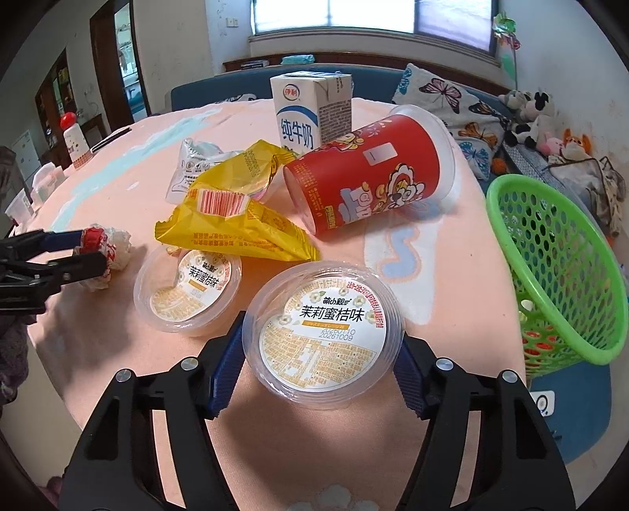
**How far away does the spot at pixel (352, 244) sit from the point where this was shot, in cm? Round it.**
18 cm or so.

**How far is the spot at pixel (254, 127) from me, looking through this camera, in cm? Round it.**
Somewhere near 36 cm.

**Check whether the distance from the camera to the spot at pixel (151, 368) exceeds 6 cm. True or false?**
True

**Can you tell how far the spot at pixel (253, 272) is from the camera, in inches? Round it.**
I'd estimate 6 in.

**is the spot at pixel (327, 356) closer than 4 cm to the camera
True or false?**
False

